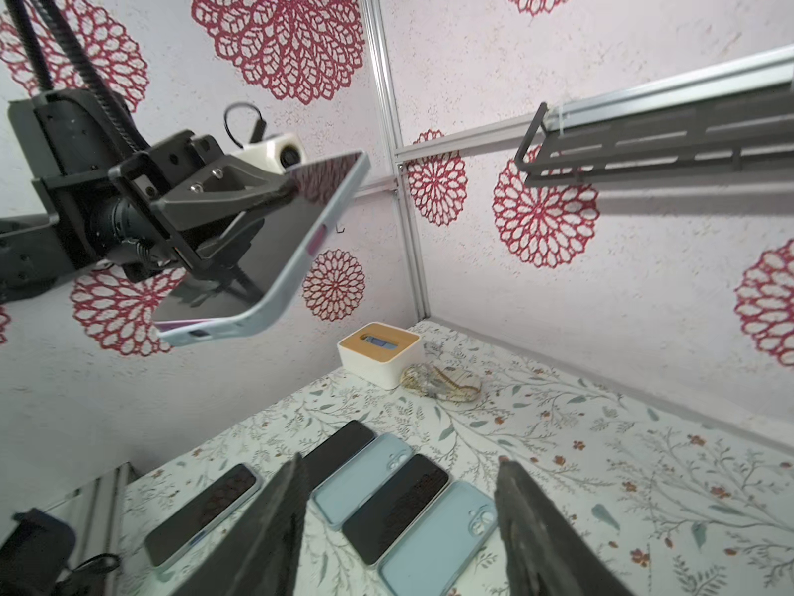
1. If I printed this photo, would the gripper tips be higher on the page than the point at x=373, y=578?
Yes.
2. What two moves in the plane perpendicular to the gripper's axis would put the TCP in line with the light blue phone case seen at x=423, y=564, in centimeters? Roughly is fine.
It's 3 centimeters right and 34 centimeters down in the gripper's frame.
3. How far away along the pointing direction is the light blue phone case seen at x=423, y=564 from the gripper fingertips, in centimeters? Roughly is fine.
Looks like 14 centimeters.
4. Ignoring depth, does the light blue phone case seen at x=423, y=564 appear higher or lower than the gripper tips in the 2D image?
The light blue phone case seen at x=423, y=564 is lower in the 2D image.
